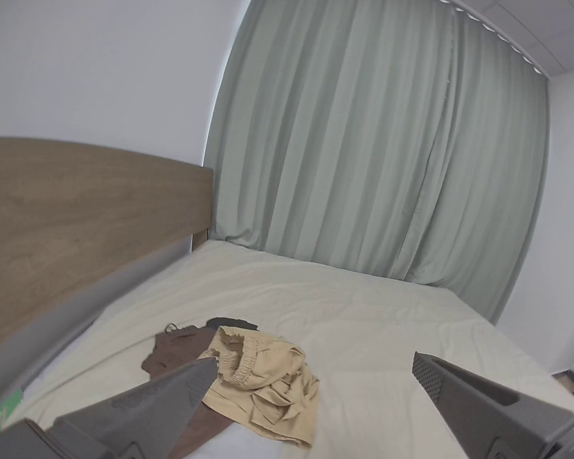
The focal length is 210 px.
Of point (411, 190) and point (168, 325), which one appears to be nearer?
point (168, 325)

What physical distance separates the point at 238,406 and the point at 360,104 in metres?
1.62

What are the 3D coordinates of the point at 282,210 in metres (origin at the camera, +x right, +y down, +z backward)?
(-0.030, -0.130, -1.439)

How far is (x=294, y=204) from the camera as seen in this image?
4.756 feet

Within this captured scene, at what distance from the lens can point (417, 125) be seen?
4.050ft

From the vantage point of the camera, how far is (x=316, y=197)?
1.39 meters

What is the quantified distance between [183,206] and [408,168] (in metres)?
1.43

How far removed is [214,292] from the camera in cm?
79.7

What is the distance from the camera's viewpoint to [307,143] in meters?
1.36

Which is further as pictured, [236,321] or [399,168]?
[399,168]

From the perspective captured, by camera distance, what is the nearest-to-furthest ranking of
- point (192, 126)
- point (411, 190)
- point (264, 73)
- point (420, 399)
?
point (420, 399)
point (192, 126)
point (264, 73)
point (411, 190)

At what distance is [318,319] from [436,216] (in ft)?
4.10

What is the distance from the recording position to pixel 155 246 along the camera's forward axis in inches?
32.75

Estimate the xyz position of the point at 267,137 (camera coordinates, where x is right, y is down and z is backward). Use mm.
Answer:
(-133, -591, -1321)

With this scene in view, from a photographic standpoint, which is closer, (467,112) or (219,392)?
(219,392)

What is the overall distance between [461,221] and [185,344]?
73.43 inches

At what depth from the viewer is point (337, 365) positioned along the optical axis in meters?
0.53

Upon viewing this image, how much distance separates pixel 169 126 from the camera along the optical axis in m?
0.89

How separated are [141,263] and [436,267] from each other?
6.157ft

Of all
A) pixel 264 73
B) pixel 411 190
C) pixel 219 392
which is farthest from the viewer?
pixel 411 190

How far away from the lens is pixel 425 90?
1.18 m

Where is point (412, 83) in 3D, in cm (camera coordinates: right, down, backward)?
(86.7, -109.4, -121.6)

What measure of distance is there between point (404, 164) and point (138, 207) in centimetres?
152.6
